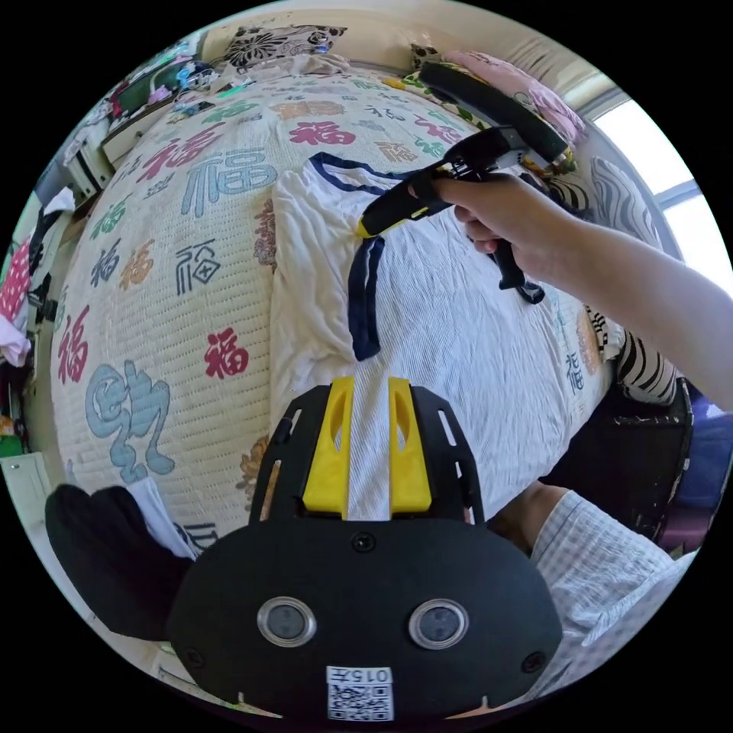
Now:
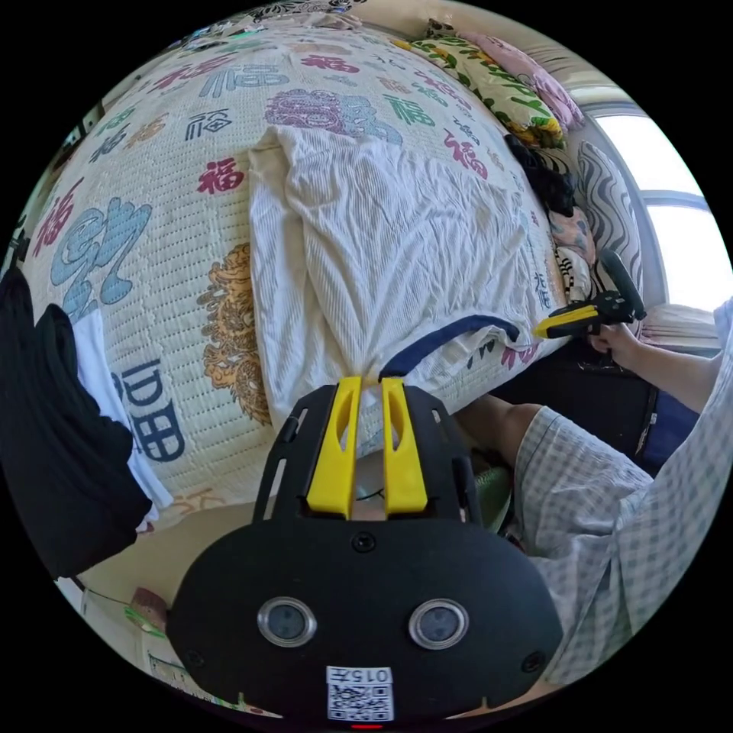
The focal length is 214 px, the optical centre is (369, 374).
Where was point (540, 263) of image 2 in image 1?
[572, 337]
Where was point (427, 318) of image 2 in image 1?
hidden
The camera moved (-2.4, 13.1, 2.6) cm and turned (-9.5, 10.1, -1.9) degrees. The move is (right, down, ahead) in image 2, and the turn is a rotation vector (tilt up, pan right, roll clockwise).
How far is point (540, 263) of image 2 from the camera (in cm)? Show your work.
In image 1: (572, 337)
Lens distortion: too large to triangulate
Depth by eye ≈ 36.2 cm
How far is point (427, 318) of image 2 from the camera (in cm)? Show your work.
In image 1: hidden, so can't triangulate
Depth by eye ≈ 21.9 cm
